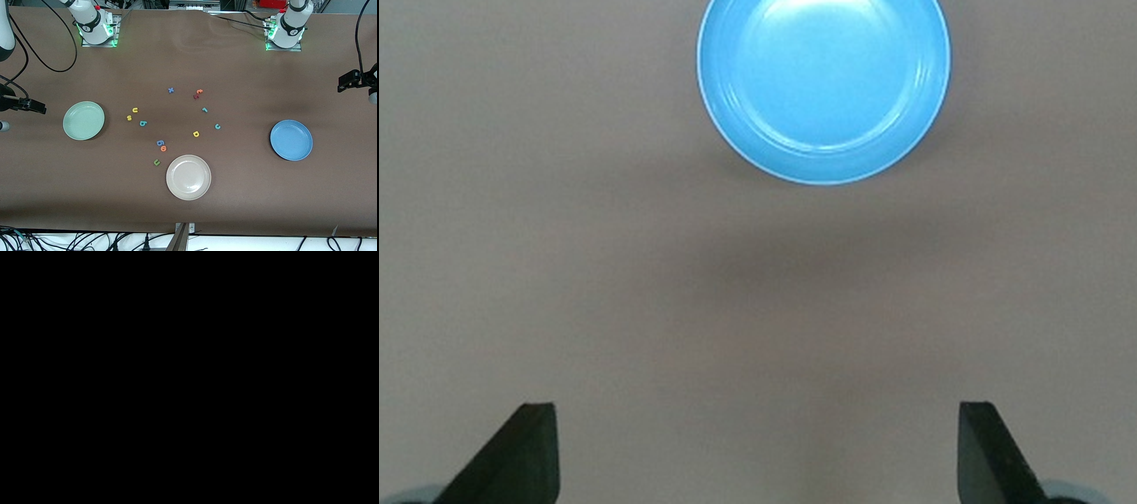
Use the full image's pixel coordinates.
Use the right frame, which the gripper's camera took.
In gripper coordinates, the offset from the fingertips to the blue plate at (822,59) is 2.6 cm to the right, 11.0 cm up and 39.8 cm forward.
